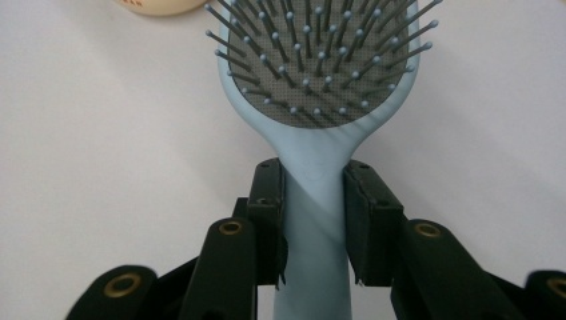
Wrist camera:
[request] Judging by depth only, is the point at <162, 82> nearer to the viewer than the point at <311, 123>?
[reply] no
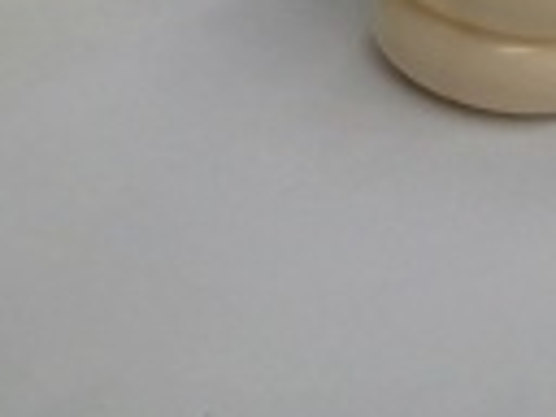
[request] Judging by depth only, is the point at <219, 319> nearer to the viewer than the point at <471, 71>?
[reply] yes
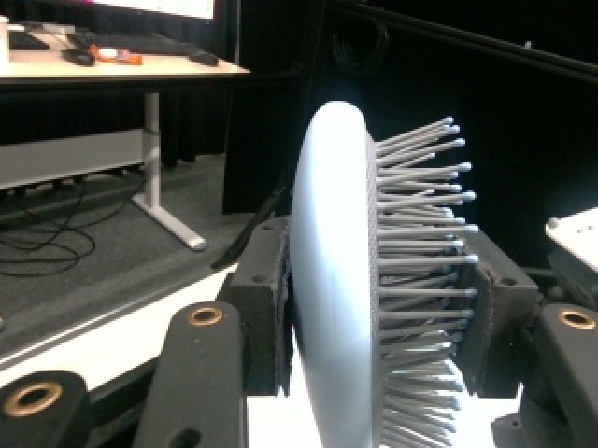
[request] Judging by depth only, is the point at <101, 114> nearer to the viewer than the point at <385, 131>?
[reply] no
